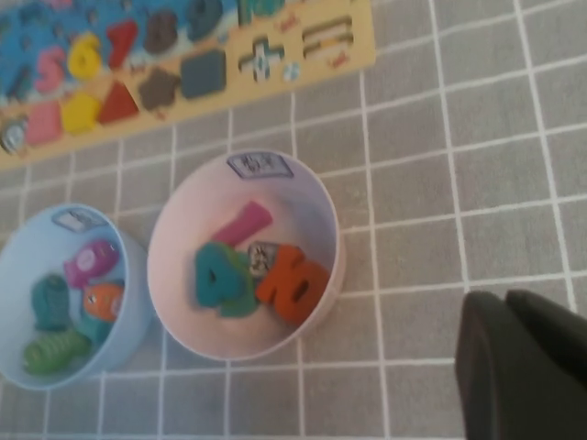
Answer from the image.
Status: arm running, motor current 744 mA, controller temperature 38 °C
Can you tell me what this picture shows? Two round containers holding small colourful toy pieces sit on a grey tiled surface, near a puzzle board with numbers and shapes.
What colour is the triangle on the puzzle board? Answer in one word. Red
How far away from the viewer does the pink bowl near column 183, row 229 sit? about 13.9 inches
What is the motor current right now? The motor current is 744 mA.
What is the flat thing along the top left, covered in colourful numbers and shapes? A number and shape puzzle board
